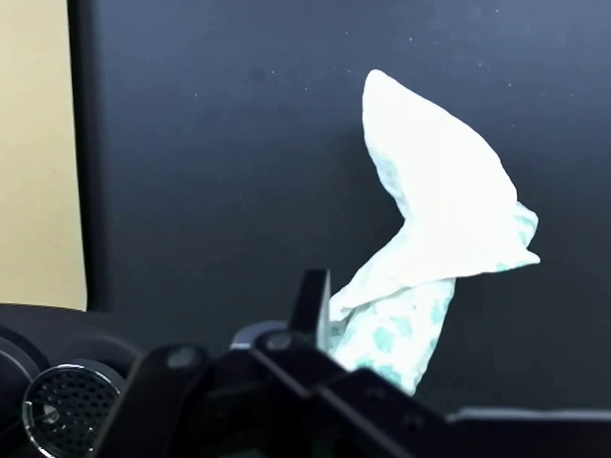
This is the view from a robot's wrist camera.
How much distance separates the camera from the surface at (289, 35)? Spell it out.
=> forty-four centimetres
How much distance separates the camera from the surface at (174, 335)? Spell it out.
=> forty-nine centimetres
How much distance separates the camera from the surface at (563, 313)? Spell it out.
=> forty-four centimetres
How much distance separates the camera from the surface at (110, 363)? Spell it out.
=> fifty centimetres
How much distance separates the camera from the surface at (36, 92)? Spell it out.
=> forty-seven centimetres
